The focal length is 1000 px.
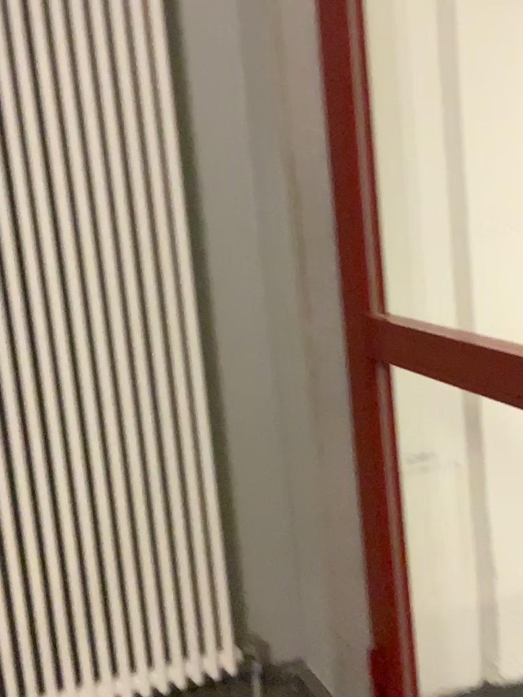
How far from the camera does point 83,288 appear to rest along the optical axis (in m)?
2.42

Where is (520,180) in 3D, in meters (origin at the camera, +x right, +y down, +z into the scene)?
(0.65, -0.42, 2.49)

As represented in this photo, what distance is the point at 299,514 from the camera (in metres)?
2.66

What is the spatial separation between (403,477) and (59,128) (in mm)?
1202

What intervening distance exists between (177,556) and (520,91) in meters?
1.45

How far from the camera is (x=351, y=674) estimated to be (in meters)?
2.52

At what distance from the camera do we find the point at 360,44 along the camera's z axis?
2.08 m

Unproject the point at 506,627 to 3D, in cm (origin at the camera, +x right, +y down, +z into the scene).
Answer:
(66, 75, 268)

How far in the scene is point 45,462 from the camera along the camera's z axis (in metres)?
2.44

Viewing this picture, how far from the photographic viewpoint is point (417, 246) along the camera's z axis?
8.10ft

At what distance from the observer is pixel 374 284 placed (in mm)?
2099

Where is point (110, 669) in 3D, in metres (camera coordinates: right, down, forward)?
(-0.38, 0.82, 2.58)

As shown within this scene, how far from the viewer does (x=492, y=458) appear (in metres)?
2.58

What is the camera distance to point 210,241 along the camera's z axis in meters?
2.60

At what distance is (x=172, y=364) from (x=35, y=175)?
0.56m

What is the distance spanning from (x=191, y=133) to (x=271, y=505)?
1.01 m
